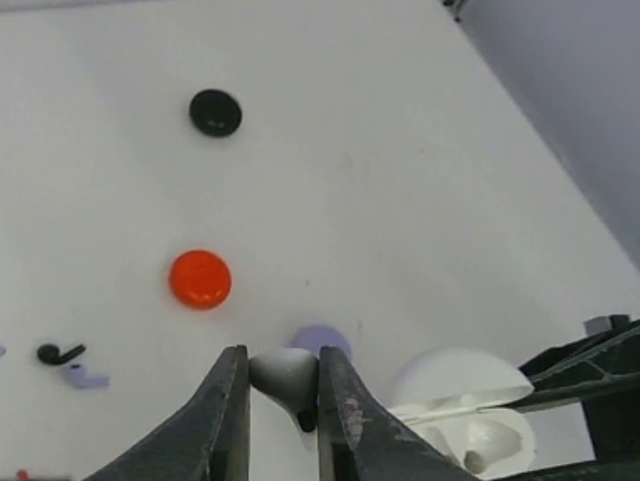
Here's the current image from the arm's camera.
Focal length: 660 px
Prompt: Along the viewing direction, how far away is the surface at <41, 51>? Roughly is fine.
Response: about 58 centimeters

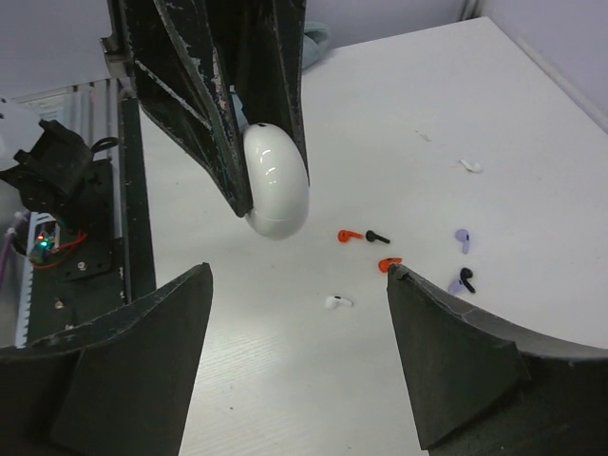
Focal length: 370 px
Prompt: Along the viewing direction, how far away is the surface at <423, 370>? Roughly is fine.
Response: about 11 centimeters

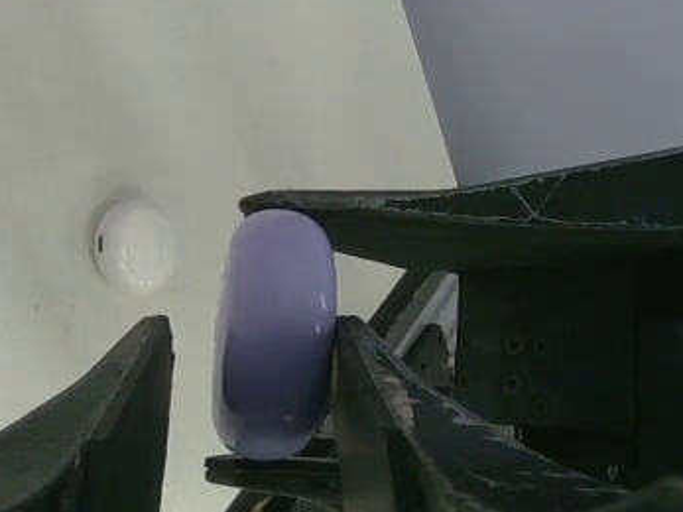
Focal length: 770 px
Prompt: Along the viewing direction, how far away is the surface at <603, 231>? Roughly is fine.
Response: about 16 centimeters

